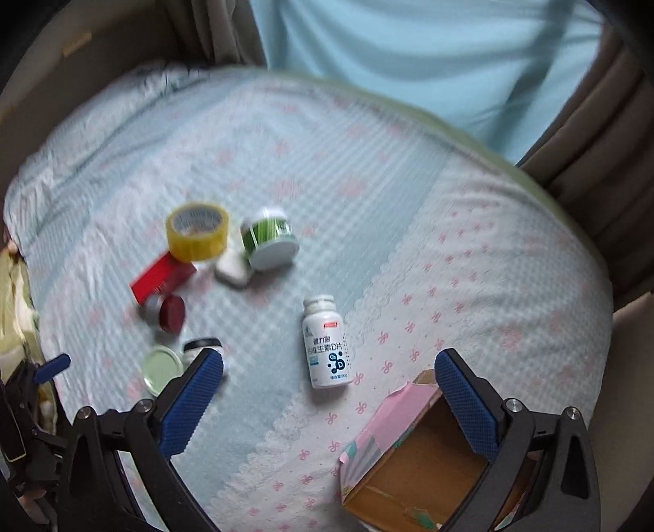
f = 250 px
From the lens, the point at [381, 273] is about 34.0 centimetres away.
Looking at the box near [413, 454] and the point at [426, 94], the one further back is the point at [426, 94].
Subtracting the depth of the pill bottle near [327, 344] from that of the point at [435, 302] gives 5.4 centimetres.
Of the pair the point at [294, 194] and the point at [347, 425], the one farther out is the point at [294, 194].
